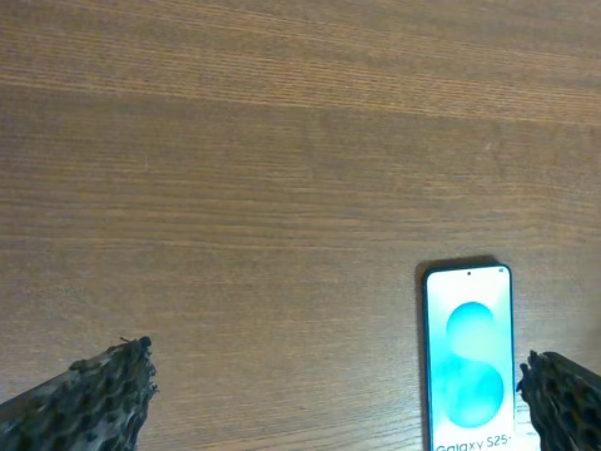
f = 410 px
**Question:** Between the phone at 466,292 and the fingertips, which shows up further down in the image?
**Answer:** the fingertips

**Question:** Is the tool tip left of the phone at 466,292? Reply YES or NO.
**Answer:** YES

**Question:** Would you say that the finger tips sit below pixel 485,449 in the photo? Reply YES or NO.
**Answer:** NO

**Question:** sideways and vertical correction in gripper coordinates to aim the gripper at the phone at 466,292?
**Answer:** right by 95 mm and down by 116 mm

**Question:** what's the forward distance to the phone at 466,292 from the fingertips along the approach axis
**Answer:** 195 mm

